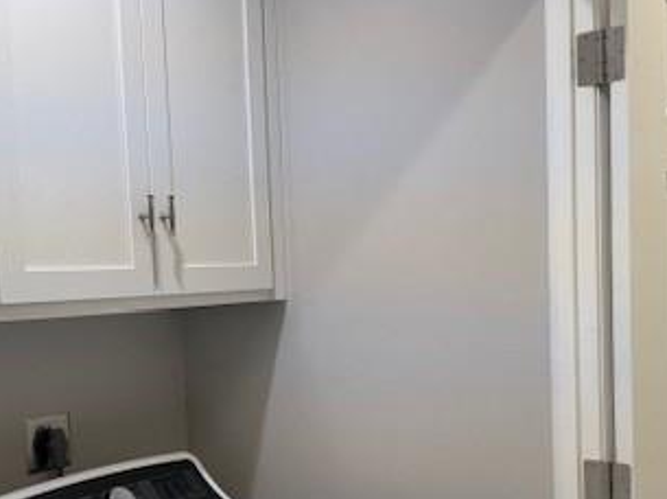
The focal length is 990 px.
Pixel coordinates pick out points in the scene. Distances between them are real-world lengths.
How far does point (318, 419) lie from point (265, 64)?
2.56 ft

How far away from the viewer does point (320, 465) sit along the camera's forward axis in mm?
2166

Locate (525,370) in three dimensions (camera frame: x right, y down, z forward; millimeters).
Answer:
(361, 230, 1870)

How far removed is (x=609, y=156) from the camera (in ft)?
5.70

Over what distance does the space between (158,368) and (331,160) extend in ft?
2.13

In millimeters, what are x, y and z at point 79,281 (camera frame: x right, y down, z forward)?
(-448, 56, 1722)

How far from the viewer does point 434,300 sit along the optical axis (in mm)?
1998

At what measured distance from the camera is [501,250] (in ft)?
6.23

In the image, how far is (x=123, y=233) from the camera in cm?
182

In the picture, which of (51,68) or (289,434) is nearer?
(51,68)

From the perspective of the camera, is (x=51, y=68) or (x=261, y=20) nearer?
(x=51, y=68)

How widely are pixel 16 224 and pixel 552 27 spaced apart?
0.98 metres

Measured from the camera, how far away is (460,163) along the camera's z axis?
1955 millimetres

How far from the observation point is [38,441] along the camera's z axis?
6.56 ft

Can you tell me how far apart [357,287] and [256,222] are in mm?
258

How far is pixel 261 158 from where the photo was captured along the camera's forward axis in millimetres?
2155

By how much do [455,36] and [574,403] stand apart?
73 cm

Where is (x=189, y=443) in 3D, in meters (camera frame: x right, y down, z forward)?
(-0.35, 0.47, 2.38)

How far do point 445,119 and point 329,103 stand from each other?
0.28 m

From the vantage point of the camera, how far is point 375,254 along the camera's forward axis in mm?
2079
